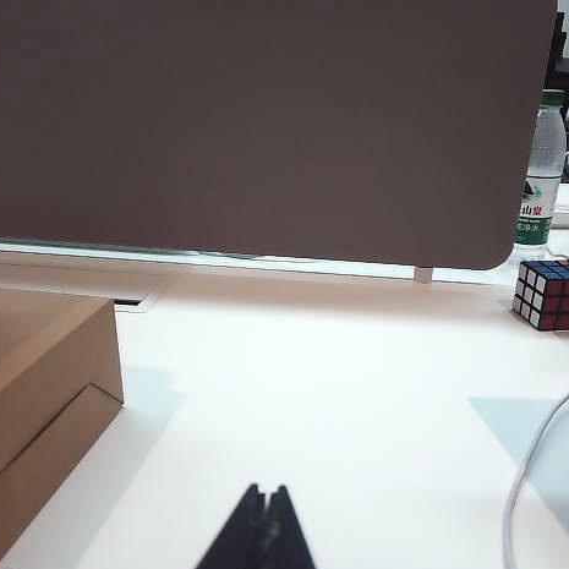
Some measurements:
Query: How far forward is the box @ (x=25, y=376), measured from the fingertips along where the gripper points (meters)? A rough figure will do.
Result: Around 0.16 metres forward.
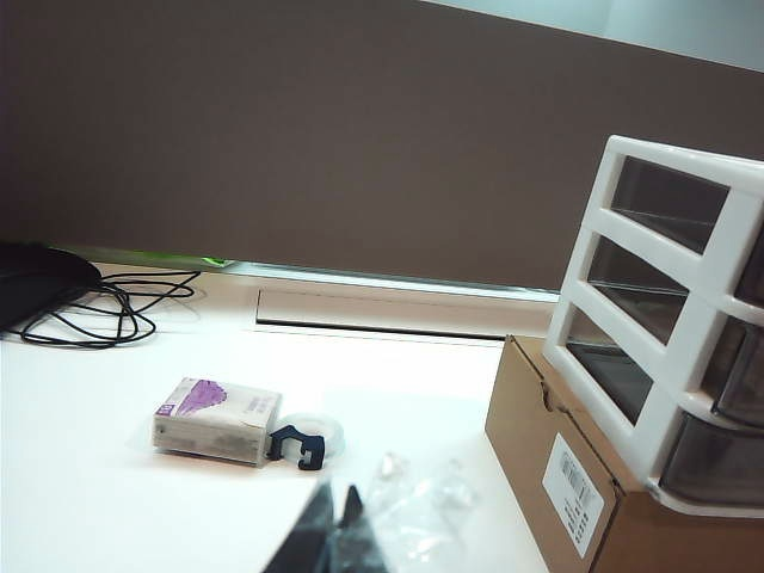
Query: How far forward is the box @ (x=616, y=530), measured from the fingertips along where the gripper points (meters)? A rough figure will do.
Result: Around 0.12 metres forward.
